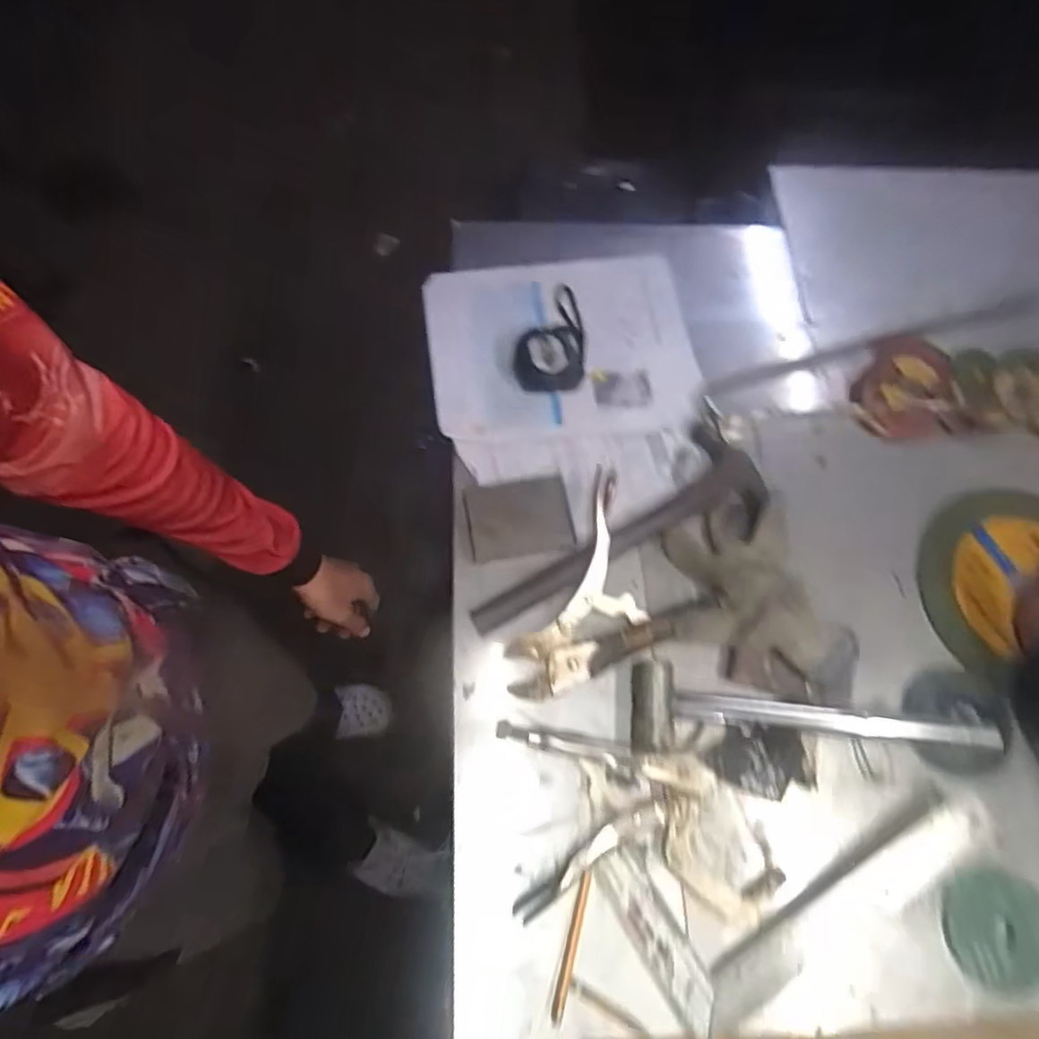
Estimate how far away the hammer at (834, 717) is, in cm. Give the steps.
Edges: (650, 687), (1001, 753)
Actual size parallel to the image plane ≈ 30.6 cm
Apparent size = √((1001 - 650)² + (753 - 687)²) = 357 px
Focal length ≈ 640 px
Distance = focal length · actual size / apparent size = 640 · 30.6 / 357 = 54.9 cm
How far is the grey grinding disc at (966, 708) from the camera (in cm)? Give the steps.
Edges: (901, 711), (1008, 711)
Actual size parallel to the image plane ≈ 9.7 cm
Apparent size = 1008 - 901 = 107 px
Distance = focal length · actual size / apparent size = 640 · 9.7 / 107 = 58.0 cm
